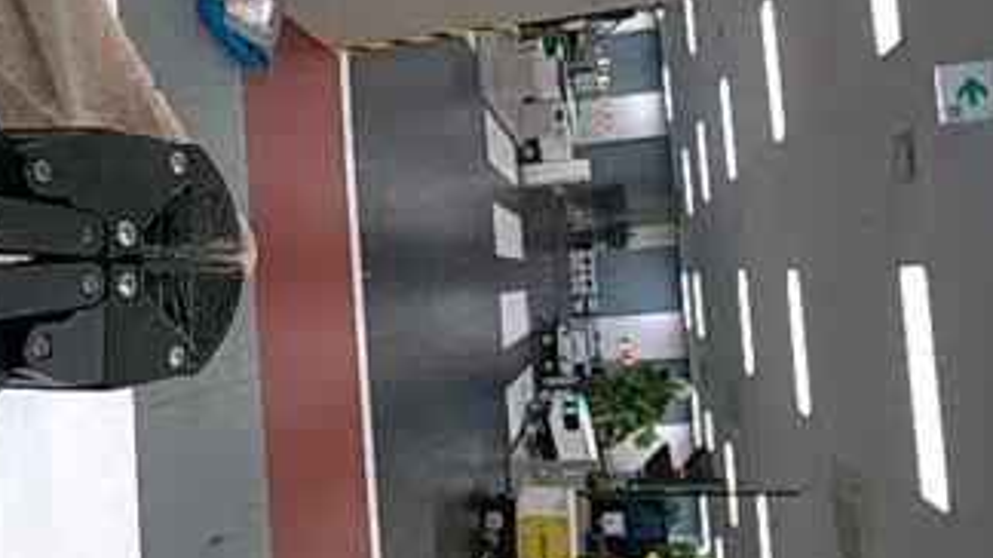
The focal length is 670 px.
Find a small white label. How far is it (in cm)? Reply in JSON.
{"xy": [973, 96], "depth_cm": 250.9}
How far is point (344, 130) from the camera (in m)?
3.10
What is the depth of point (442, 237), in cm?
469.5
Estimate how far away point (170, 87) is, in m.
1.82
